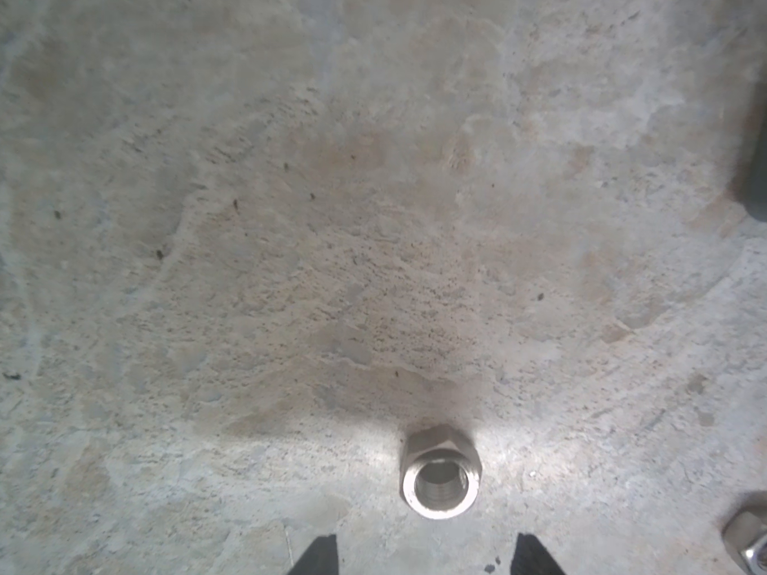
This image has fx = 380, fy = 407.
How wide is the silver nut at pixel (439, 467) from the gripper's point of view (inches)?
I'd put it at 1.0 in.
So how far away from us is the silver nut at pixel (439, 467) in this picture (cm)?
Around 12.5 cm.
